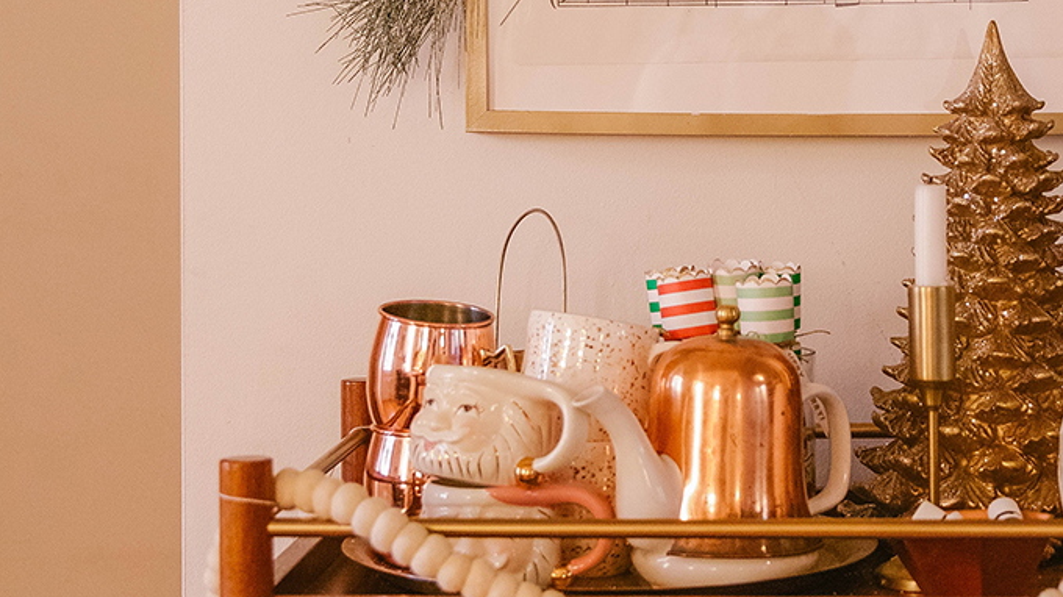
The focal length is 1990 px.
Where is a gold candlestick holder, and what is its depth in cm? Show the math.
Position in the image: (932, 361)
Edge pixels: (930, 288), (935, 504)
Size in the image = √((935 - 930)² + (504 - 288)²) = 216 px
Physical size ≈ 13.5 cm
Distance = focal length · physical size / size in the image = 1990 · 13.5 / 216 = 124.4 cm
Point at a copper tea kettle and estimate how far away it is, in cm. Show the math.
Position in the image: (722, 455)
Edge pixels: (713, 583), (733, 305)
Size in the image = √((733 - 713)² + (583 - 305)²) = 279 px
Physical size ≈ 16.8 cm
Distance = focal length · physical size / size in the image = 1990 · 16.8 / 279 = 119.8 cm
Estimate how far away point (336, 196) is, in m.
1.506
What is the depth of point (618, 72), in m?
1.493
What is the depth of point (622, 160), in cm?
151.2
